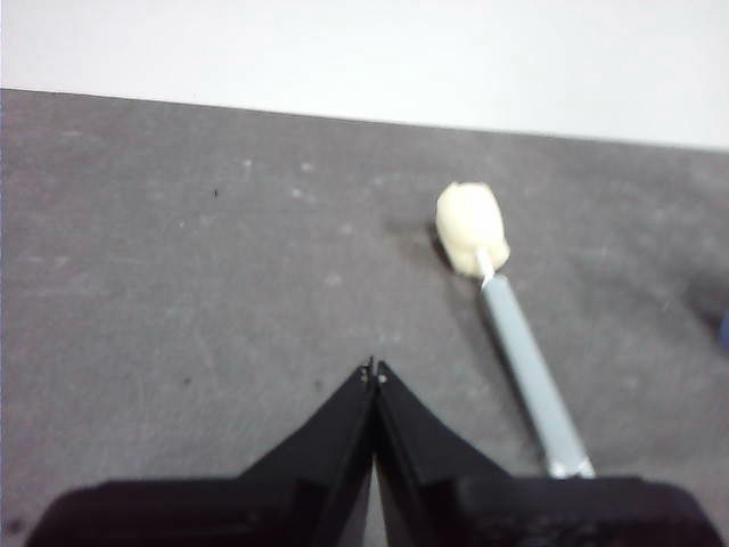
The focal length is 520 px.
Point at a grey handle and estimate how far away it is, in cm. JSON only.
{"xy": [567, 460], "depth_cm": 27.1}
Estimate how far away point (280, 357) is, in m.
0.320
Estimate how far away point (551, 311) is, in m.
0.410
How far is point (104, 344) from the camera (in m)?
0.307
